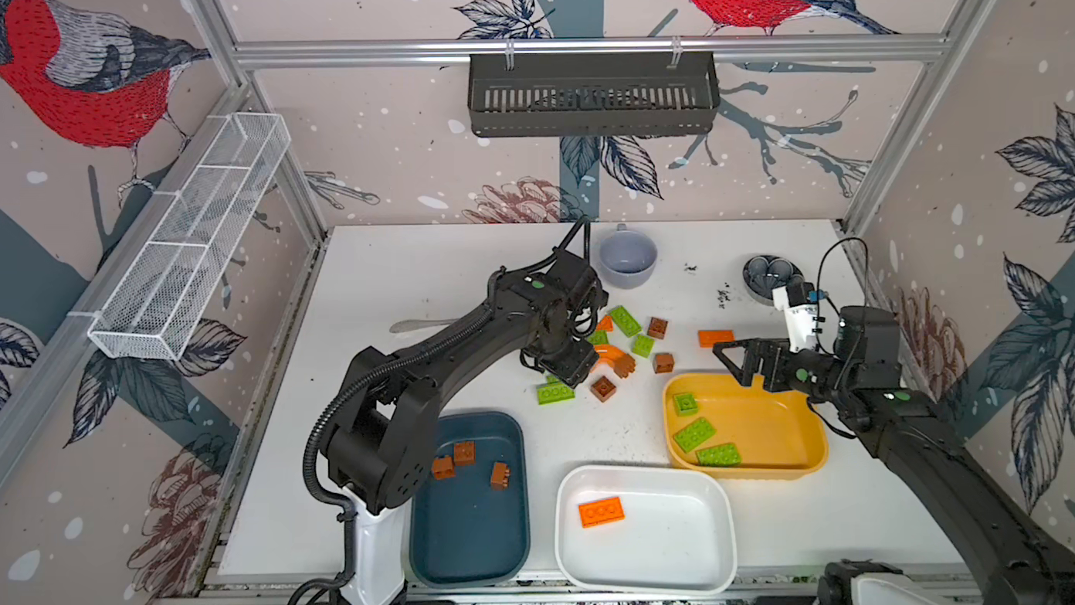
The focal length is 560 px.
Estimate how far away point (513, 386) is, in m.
0.992
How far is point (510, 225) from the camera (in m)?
1.298
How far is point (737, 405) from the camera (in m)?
0.954
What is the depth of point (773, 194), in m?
1.237
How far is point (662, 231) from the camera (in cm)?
125.4
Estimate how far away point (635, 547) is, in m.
0.810
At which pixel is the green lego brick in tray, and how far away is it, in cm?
(702, 429), 92.6 cm
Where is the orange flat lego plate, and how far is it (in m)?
(595, 512), 0.839 m
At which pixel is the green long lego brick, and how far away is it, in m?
(727, 454), 0.897 m
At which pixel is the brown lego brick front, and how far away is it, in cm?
(602, 388), 96.8 cm
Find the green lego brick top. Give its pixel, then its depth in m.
(622, 317), 1.084 m
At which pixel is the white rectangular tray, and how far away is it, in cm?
(619, 527), 83.0 cm
